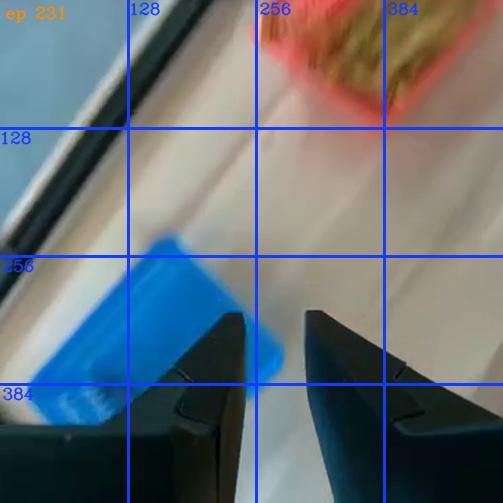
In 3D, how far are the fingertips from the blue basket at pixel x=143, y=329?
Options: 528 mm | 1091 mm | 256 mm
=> 256 mm
